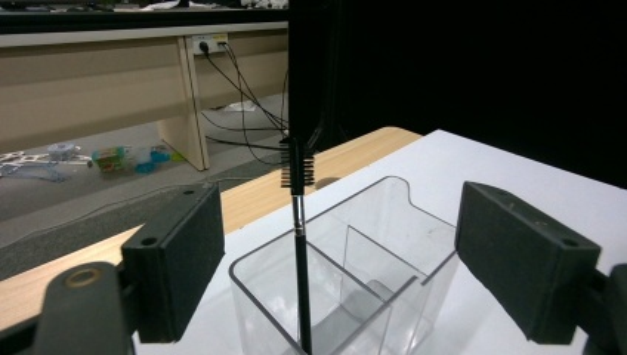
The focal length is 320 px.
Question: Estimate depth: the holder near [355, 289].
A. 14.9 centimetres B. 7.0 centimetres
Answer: A

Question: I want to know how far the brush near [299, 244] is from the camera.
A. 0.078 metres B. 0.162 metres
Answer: B

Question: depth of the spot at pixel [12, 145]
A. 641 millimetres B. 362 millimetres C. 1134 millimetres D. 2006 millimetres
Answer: C

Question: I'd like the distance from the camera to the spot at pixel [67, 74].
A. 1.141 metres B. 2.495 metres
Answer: A

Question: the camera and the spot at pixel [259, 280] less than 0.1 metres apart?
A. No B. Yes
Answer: A

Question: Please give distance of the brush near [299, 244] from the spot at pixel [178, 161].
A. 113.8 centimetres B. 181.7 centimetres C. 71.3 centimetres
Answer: B

